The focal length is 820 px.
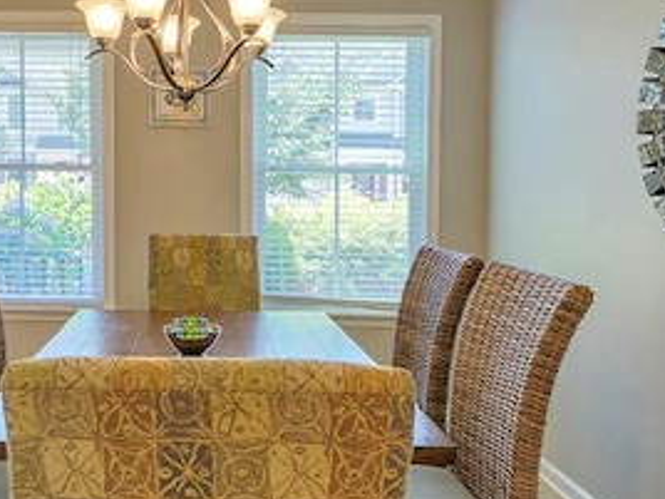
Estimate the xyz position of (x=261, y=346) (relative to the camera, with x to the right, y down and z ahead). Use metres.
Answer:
(-0.20, 0.27, 2.28)

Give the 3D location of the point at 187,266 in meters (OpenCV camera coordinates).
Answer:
(-0.59, 0.07, 3.26)

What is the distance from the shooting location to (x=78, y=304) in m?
4.19

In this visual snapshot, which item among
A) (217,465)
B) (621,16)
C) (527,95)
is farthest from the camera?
(527,95)

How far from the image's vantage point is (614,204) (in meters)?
3.11

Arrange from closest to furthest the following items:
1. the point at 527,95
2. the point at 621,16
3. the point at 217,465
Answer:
the point at 217,465 < the point at 621,16 < the point at 527,95

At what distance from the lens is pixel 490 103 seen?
14.5ft

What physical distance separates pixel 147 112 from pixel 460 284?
2355mm

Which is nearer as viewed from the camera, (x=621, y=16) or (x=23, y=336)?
(x=621, y=16)

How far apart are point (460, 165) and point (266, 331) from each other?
7.24ft

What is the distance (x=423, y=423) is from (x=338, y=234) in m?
2.65

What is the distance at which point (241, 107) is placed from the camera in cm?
427

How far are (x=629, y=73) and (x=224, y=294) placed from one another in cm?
162

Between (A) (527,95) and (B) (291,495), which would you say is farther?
(A) (527,95)

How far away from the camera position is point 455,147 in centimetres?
447

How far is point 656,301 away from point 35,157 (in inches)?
116

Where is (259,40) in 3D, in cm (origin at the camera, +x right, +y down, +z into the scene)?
(-22, -60, 241)

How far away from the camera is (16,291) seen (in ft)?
13.6

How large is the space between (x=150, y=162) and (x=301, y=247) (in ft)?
2.98

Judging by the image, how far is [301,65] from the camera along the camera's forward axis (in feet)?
14.3

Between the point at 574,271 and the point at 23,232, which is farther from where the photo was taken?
the point at 23,232

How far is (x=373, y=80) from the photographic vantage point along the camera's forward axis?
443 centimetres

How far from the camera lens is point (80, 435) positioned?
39.0 inches
